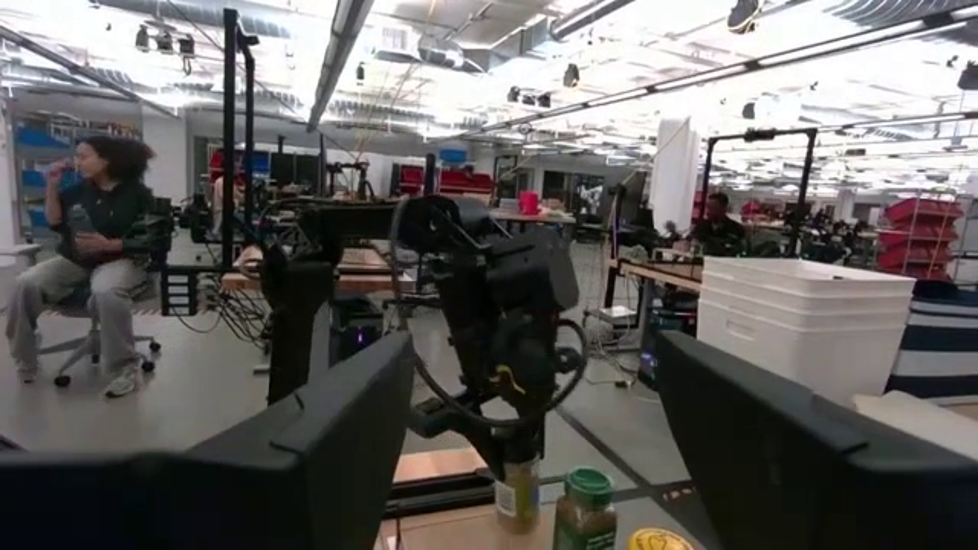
how much to nudge the hand left or right for the lid at column 589, row 488
Measure in cm.

8.0 to the right

How far to go forward till I'm level with the lid at column 589, row 488? Measure in cm.

25.0

Find how much the lid at column 589, row 488 is above or below the end effector axis, per the wrist camera. Measure in cm.

28.1 down

